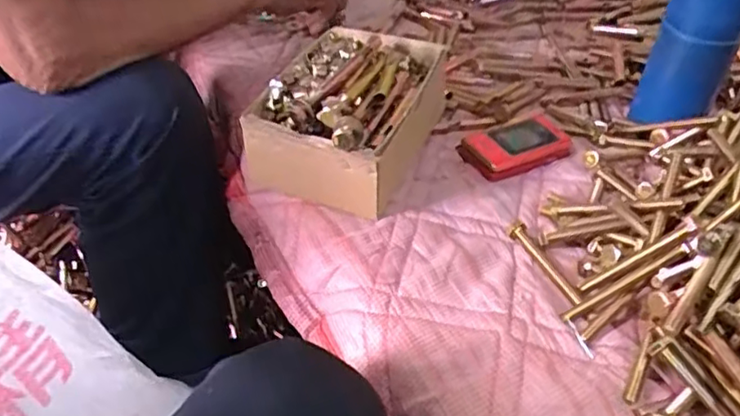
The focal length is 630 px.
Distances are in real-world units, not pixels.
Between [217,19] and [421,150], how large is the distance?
0.286 meters

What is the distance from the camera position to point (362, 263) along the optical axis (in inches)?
19.48

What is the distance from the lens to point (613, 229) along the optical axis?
51.3 cm

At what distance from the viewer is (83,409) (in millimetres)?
524

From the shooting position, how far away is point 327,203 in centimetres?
56.2

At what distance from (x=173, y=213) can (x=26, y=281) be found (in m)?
0.162

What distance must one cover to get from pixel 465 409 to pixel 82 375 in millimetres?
329

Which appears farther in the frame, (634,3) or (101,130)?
(634,3)

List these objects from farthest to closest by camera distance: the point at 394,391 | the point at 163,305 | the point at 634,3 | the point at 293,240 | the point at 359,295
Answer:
the point at 634,3, the point at 163,305, the point at 293,240, the point at 359,295, the point at 394,391

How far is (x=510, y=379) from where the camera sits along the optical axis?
0.421 metres

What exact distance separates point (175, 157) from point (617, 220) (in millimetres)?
396

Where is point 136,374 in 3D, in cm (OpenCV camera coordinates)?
(-22.4, 16.1, 60.5)

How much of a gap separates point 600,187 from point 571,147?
55 millimetres

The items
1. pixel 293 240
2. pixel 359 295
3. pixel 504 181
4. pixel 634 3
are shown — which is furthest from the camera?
pixel 634 3

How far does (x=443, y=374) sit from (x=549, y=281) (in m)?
0.132

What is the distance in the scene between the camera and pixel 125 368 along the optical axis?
589 mm

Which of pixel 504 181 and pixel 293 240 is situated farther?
pixel 504 181

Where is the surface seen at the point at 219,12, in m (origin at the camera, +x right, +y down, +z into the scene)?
(-0.165, -0.214, 0.688)

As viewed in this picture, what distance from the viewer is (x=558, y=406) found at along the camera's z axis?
408mm

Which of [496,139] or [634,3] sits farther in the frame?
[634,3]

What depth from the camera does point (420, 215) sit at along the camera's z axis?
1.797ft

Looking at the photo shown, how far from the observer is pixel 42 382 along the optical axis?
19.44 inches

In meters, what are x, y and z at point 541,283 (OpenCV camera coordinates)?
(0.136, 0.060, 0.496)
